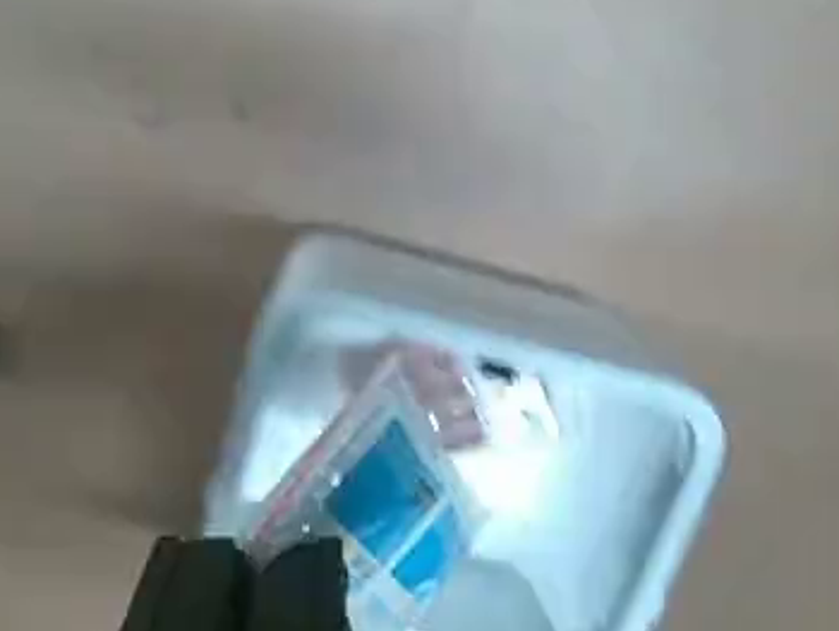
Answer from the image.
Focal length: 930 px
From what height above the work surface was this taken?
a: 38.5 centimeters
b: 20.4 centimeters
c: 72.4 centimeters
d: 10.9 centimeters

a

